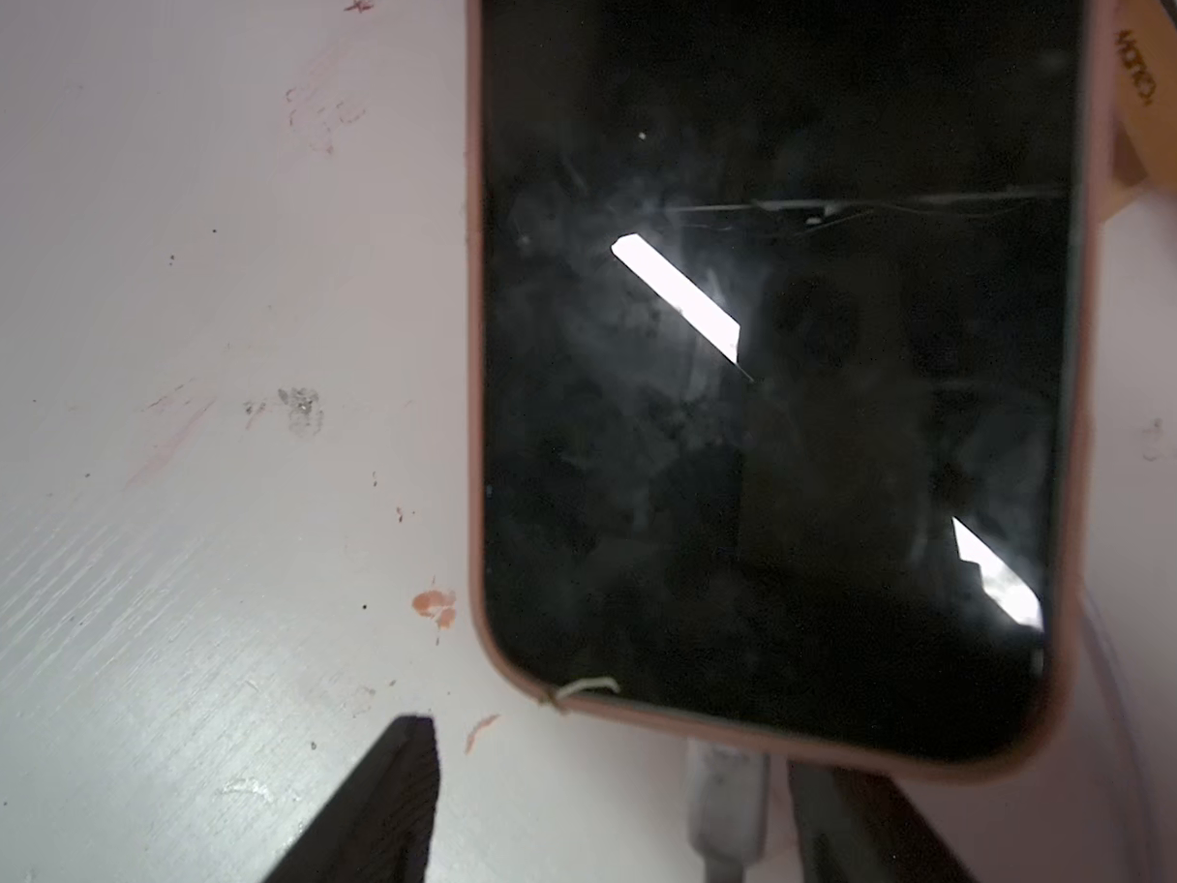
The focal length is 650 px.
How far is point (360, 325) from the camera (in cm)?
21.7
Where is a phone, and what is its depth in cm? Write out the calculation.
Pixel: (788, 15)
Edge pixels: (472, 292), (1089, 292)
Size in the image = 1089 - 472 = 617 px
Physical size ≈ 6.8 cm
Depth = focal length · physical size / size in the image = 650 · 6.8 / 617 = 7.2 cm
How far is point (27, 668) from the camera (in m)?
0.184
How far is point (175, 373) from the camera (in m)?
0.209
